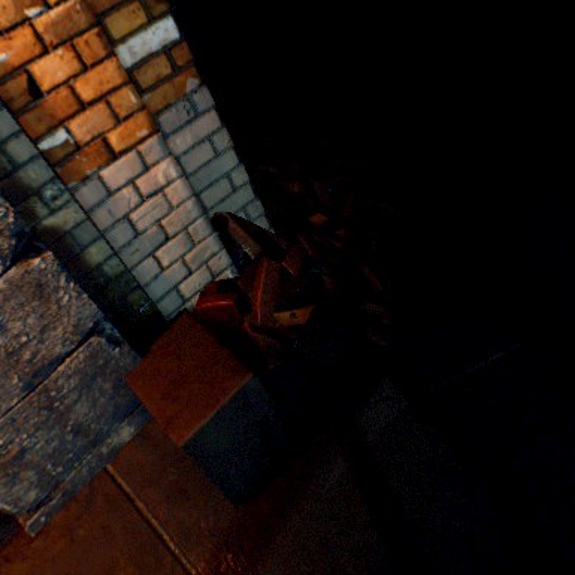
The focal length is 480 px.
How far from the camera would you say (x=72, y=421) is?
170 cm

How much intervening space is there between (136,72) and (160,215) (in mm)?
515

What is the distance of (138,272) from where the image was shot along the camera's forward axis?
1.74 m

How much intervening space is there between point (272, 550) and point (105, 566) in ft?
1.93

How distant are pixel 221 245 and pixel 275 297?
382 mm

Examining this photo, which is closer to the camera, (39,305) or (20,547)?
(39,305)

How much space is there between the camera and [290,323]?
219 cm

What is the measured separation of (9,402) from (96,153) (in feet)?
2.77

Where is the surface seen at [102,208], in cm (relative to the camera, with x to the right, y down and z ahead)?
(-63, -27, 155)

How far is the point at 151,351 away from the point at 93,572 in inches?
30.0

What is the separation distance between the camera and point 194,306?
1.97m

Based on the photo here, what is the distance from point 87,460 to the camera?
5.92 feet

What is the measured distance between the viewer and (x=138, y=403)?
188 cm

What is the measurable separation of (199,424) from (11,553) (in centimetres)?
90

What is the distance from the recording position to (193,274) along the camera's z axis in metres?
1.90

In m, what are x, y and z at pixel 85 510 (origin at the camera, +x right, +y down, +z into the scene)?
(-0.75, 0.80, 1.81)

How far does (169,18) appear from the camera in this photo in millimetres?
1553

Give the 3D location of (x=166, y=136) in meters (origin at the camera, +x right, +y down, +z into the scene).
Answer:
(-0.47, -0.59, 1.74)

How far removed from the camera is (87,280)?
1.74m
